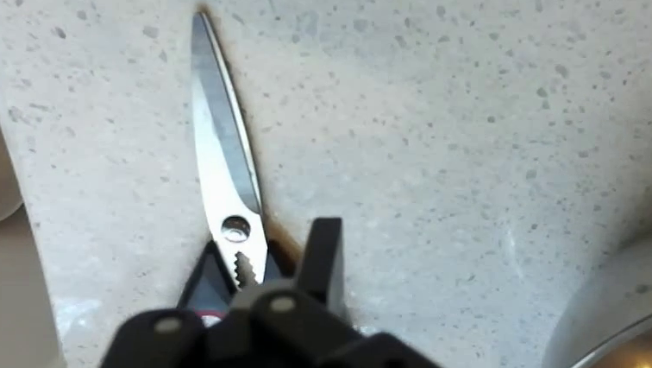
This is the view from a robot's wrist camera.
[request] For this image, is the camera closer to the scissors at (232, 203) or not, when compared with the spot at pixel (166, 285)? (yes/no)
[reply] yes
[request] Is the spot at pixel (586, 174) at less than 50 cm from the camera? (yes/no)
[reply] yes
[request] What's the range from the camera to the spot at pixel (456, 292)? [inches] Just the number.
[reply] 12.0
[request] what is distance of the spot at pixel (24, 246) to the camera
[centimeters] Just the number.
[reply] 50.3
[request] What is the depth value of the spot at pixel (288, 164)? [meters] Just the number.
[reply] 0.265
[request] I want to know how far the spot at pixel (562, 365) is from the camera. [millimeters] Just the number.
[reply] 226
